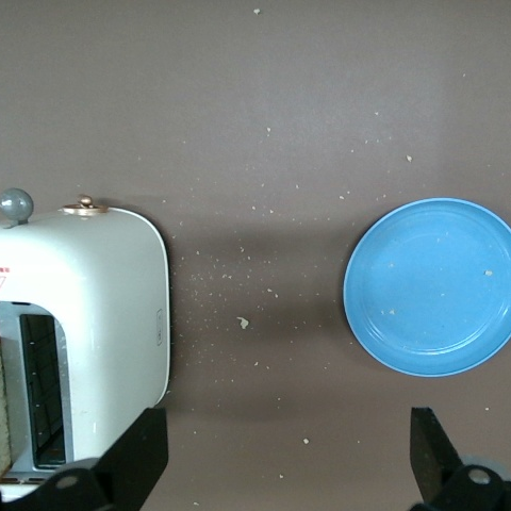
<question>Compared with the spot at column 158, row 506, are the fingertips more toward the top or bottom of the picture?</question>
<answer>top</answer>
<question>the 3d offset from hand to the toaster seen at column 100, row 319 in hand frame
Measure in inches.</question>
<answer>left: 6, up: 0 and forward: 6</answer>
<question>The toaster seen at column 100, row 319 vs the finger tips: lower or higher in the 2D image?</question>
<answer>higher</answer>
